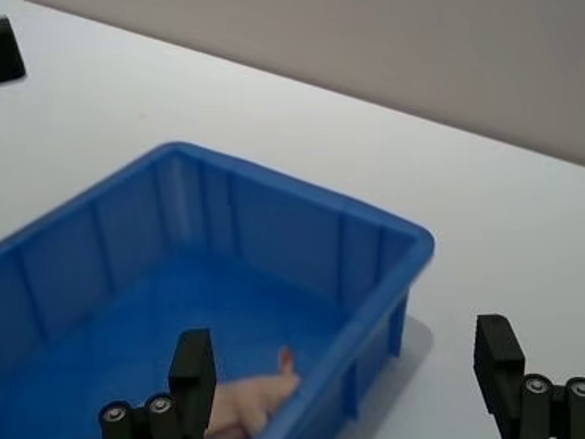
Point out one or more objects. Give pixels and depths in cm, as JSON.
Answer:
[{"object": "box", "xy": [299, 218], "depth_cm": 34.8}, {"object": "table", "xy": [584, 277], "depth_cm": 38.8}]

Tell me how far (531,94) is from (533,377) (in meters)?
0.39

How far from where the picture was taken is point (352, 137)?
52.5cm

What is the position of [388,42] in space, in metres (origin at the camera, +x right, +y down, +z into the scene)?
(0.085, -0.157, 0.540)

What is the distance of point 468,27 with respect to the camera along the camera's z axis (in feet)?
1.61

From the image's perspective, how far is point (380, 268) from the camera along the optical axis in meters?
0.33

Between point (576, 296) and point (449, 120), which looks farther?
point (449, 120)

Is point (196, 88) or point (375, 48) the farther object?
point (196, 88)

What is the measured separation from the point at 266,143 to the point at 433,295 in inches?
8.26

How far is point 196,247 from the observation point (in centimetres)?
40.5

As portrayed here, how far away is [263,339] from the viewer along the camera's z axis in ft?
1.15

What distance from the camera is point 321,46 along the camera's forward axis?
22.99 inches

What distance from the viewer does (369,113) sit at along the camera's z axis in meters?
0.55

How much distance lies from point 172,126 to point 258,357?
0.27 meters

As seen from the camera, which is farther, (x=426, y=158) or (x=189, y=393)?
(x=426, y=158)

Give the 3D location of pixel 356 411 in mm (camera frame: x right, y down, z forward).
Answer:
(31, 91, 304)

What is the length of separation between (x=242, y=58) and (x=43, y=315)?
0.39 meters

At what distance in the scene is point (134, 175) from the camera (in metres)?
0.36
